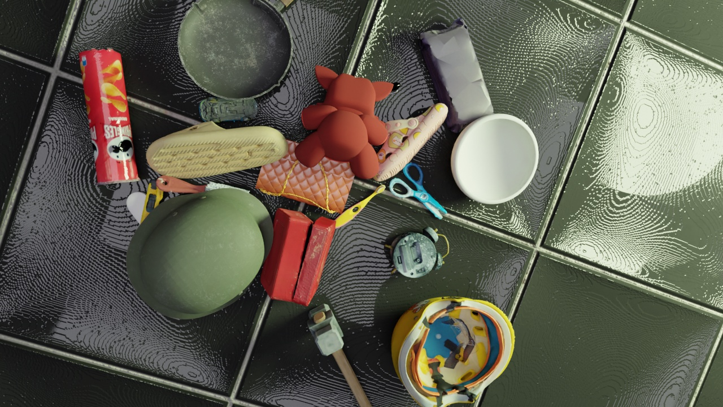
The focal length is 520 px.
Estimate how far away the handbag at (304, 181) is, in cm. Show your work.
Edge pixels: (261, 166), (349, 192)
Physical size across the view ≈ 17.5 cm
Size in the image = √((349 − 261)² + (192 − 166)²) = 92 px
Depth = focal length × physical size / size in the image = 520 × 17.5 / 92 = 98.9 cm
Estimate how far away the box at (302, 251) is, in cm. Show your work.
Edge pixels: (302, 213), (282, 300)
Physical size across the view ≈ 16.7 cm
Size in the image = √((302 − 282)² + (300 − 213)²) = 89 px
Depth = focal length × physical size / size in the image = 520 × 16.7 / 89 = 97.6 cm
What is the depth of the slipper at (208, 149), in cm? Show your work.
Edge pixels: (147, 160), (283, 135)
Physical size across the view ≈ 25.0 cm
Size in the image = √((283 − 147)² + (160 − 135)²) = 138 px
Depth = focal length × physical size / size in the image = 520 × 25.0 / 138 = 94.2 cm
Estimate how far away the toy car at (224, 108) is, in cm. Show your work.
Edge pixels: (199, 109), (257, 111)
Physical size across the view ≈ 10.9 cm
Size in the image = √((257 − 199)² + (111 − 109)²) = 58 px
Depth = focal length × physical size / size in the image = 520 × 10.9 / 58 = 97.7 cm
